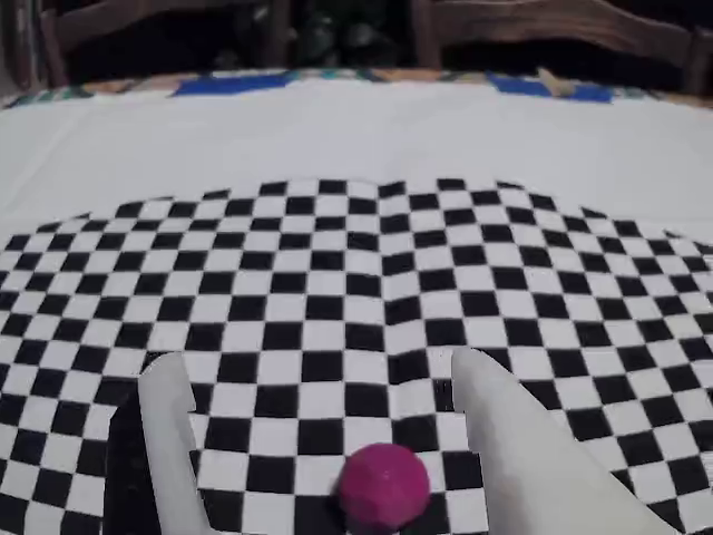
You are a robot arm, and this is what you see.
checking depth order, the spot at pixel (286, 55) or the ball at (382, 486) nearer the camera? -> The ball at (382, 486)
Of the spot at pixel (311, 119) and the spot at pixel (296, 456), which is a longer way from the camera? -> The spot at pixel (311, 119)
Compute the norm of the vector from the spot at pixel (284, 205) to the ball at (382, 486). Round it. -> 24cm
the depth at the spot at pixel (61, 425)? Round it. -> 24cm
